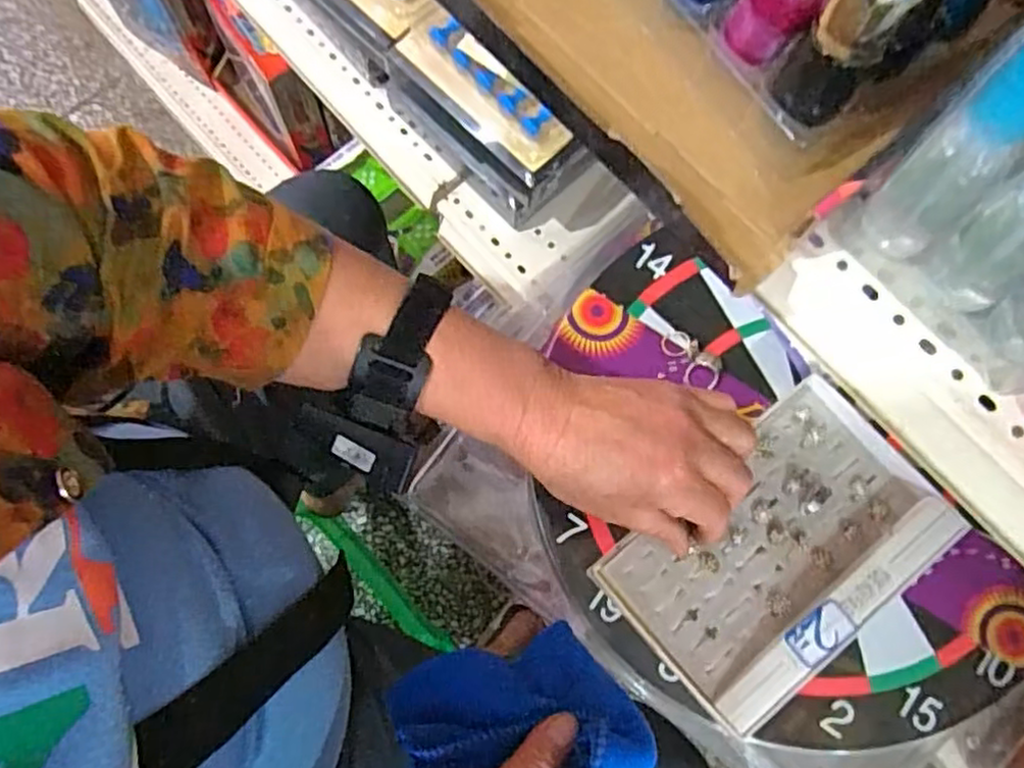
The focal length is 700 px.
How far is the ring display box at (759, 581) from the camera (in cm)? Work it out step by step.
Endpoints: (658, 659), (888, 443)
Physical span ≈ 18.3 cm
Apparent span = √((888 - 658)² + (659 - 443)²) = 316 px
Distance = focal length × physical span / apparent span = 700 × 18.3 / 316 = 40.5 cm
